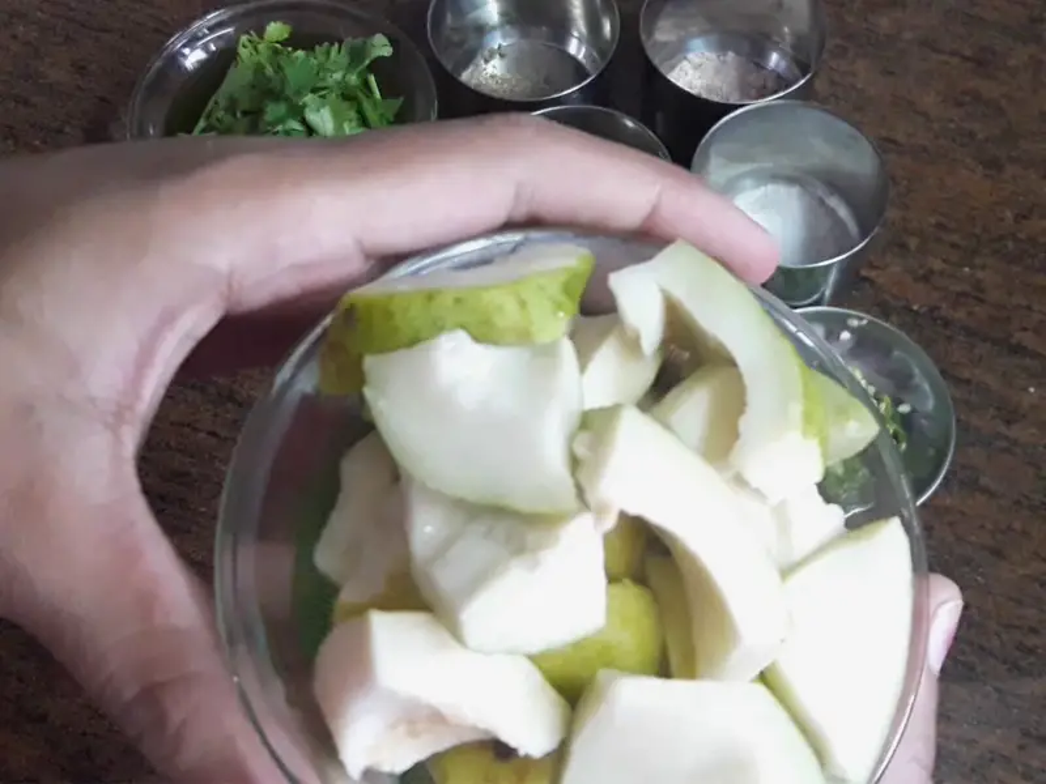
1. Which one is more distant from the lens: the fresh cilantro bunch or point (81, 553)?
the fresh cilantro bunch
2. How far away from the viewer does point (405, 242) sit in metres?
0.468 m
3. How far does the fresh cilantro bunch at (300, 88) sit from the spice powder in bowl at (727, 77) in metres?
0.140 m
